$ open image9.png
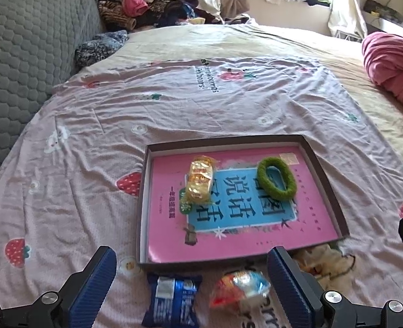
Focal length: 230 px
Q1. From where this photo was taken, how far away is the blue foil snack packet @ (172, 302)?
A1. 0.249 m

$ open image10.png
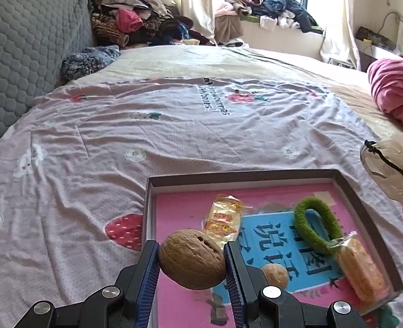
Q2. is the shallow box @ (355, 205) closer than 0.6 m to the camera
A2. yes

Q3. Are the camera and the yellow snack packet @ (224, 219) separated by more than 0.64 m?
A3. no

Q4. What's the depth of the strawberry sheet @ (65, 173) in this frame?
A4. 0.355 m

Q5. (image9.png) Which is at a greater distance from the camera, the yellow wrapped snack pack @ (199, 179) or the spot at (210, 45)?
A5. the spot at (210, 45)

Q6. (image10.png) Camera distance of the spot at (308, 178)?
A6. 0.357 m

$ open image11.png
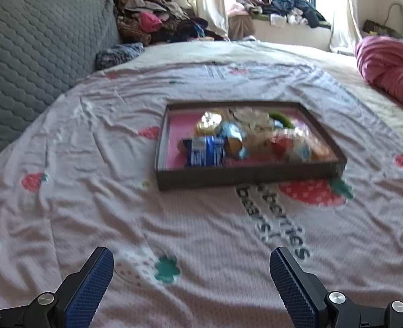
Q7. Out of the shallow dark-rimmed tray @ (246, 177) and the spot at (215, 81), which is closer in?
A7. the shallow dark-rimmed tray @ (246, 177)

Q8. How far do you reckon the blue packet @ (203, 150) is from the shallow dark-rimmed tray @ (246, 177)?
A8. 0.071 m

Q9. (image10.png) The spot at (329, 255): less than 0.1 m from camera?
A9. no

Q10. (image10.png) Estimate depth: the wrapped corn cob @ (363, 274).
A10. 0.202 m

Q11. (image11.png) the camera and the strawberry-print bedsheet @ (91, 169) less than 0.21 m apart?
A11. no

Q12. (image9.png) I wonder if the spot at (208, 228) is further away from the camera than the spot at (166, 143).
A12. no

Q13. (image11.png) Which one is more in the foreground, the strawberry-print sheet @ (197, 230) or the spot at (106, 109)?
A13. the strawberry-print sheet @ (197, 230)

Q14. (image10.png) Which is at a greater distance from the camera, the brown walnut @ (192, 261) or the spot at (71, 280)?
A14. the spot at (71, 280)

